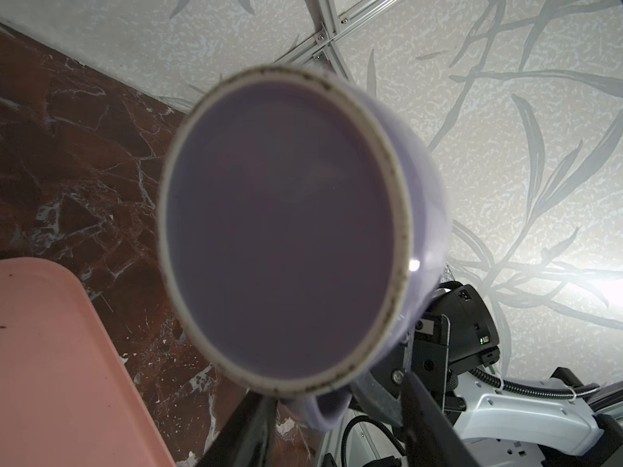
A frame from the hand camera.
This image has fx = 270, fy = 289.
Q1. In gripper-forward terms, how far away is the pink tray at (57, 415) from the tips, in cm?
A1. It's 6.9 centimetres.

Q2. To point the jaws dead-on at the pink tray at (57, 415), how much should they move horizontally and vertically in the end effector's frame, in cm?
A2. Go 22.3 centimetres to the left and 12.5 centimetres down.

